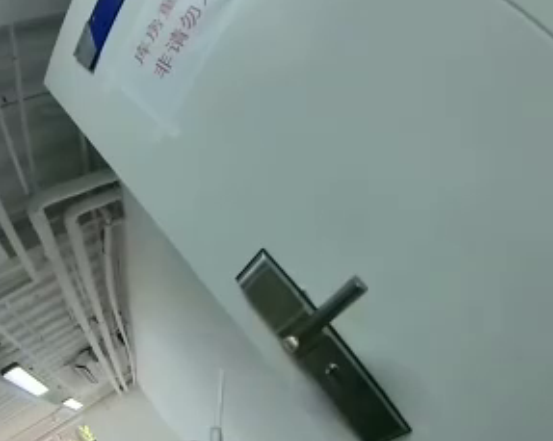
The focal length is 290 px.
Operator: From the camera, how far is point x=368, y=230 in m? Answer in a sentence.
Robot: Point x=368, y=230 has a depth from the camera of 0.362 meters.
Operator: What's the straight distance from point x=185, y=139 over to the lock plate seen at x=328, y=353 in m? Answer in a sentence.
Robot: Point x=185, y=139 and the lock plate seen at x=328, y=353 are 0.398 meters apart.
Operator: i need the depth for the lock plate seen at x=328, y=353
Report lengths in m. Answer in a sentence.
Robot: The estimated depth of the lock plate seen at x=328, y=353 from the camera is 0.373 meters.
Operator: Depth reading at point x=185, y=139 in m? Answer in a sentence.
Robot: Point x=185, y=139 sits 0.476 meters from the camera.
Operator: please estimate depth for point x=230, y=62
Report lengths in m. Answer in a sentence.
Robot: Seen from the camera, point x=230, y=62 lies at a depth of 0.433 meters.
